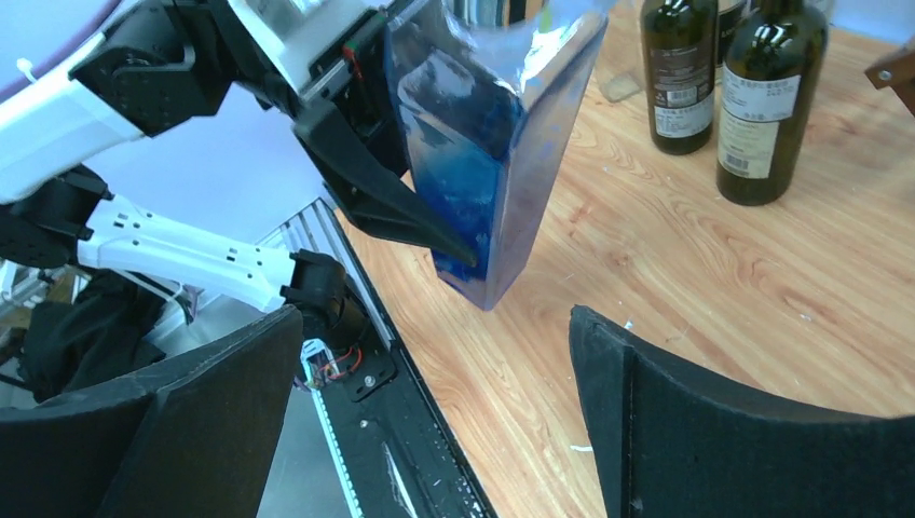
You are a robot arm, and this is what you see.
**Flicking between left and right images of a stereo camera here, which would appear to jump more: the wine bottle seen at <773, 62> or the blue bottle seen at <487, 75>?**
the blue bottle

**Tallying items from right to left across the image, does the wine bottle seen at <773, 62> get tallied before the blue bottle seen at <487, 75>?**
yes

**If a sensor reports each object's distance from the lens in meters, which reading would be lower, the blue bottle seen at <487, 75> or the wine bottle seen at <773, 62>?**
the blue bottle

**A card covers exactly one half of the image, left or right. Which half must it be if the wine bottle seen at <773, 62> is hidden?**
right

